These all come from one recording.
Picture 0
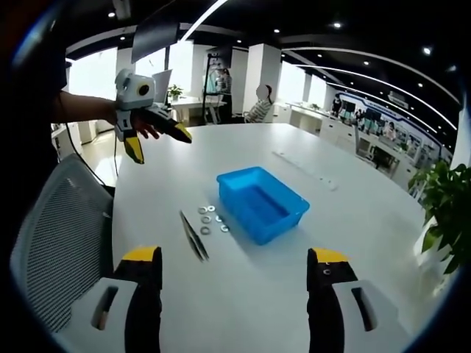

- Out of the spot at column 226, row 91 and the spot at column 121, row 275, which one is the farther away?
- The spot at column 226, row 91
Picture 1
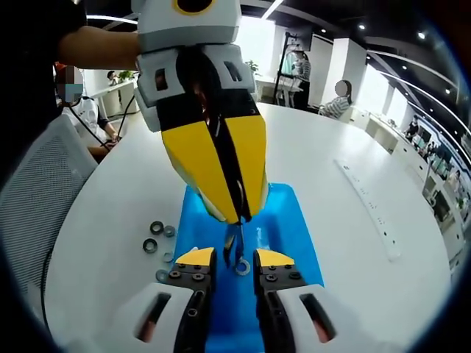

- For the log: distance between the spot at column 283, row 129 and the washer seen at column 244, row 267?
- Approximately 0.418m
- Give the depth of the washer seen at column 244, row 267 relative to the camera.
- Approximately 0.149m
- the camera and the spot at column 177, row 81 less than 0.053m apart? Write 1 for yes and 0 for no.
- 0
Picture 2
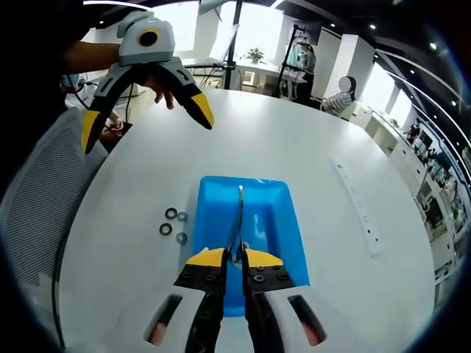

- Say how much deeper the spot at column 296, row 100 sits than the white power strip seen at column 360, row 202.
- Approximately 1.708m
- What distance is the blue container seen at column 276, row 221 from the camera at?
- Approximately 0.222m
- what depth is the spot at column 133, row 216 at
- Approximately 0.197m
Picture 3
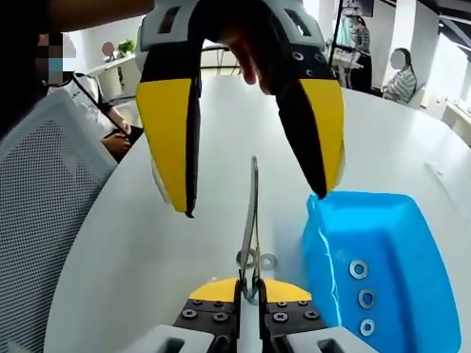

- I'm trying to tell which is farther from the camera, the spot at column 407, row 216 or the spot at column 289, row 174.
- The spot at column 289, row 174
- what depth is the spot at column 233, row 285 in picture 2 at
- Approximately 0.160m
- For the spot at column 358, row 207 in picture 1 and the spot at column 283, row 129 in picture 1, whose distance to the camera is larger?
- The spot at column 283, row 129 in picture 1
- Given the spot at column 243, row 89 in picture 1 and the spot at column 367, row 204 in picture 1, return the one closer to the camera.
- The spot at column 243, row 89 in picture 1
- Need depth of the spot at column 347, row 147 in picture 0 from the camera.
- Approximately 1.981m
